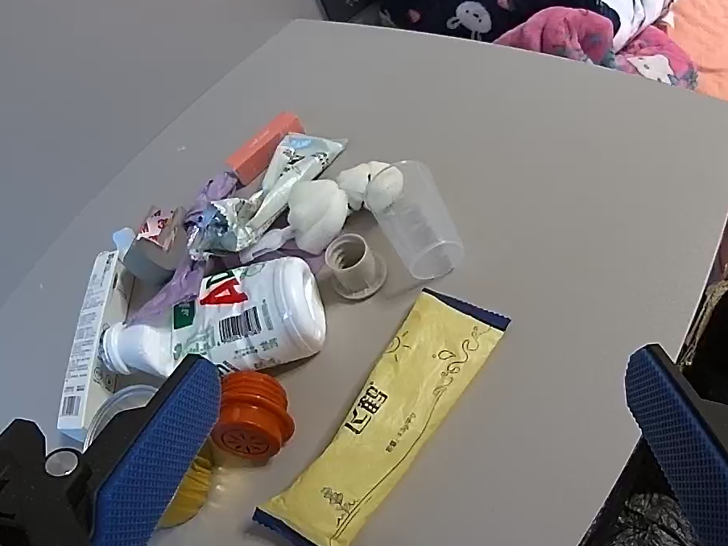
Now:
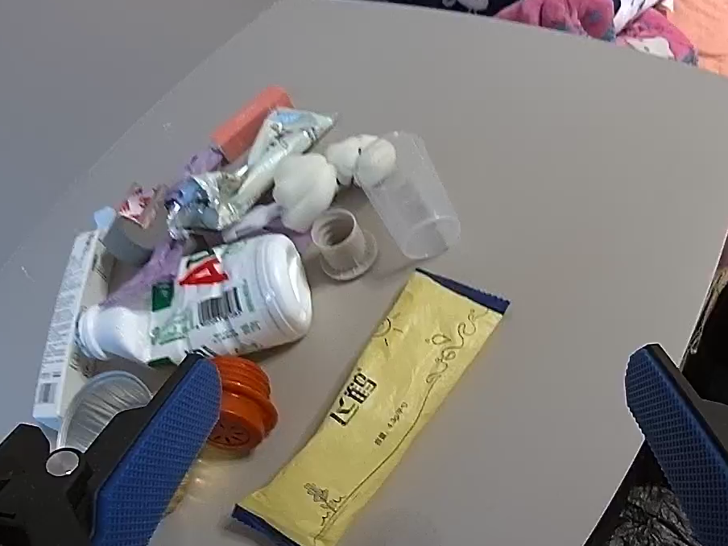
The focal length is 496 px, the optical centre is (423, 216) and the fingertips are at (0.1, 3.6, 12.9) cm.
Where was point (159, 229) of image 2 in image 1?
[179, 251]
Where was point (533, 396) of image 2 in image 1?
[532, 407]
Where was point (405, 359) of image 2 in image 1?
[413, 373]
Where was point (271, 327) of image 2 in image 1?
[288, 344]
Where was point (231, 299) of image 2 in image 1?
[251, 318]
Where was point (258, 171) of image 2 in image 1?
[272, 195]
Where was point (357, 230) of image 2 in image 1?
[367, 253]
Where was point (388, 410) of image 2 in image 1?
[398, 420]
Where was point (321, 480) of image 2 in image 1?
[336, 485]
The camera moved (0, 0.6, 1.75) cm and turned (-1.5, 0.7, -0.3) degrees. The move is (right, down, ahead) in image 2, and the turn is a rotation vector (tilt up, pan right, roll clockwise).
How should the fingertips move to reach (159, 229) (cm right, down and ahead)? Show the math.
Same point in image 1: (179, 251)
Lens distortion: too large to triangulate
Estimated depth: about 26.6 cm
Right of the camera: about -15.8 cm
Down from the camera: about 0.8 cm
From the fingertips = (right, down, depth) - fingertips = (-15.8, 0.8, 26.6) - (0.1, 3.6, 12.9) = (-15.9, -2.8, 13.7) cm
Is that point where the fingertips would close? no
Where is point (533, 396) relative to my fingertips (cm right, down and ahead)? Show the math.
Same point in image 1: (532, 407)
Lens distortion: too large to triangulate
Estimated depth: about 19.8 cm
Right of the camera: about 4.7 cm
Down from the camera: about 7.7 cm
From the fingertips = (right, down, depth) - fingertips = (4.7, 7.7, 19.8) - (0.1, 3.6, 12.9) = (4.6, 4.1, 6.9) cm
Is that point where the fingertips would close? no
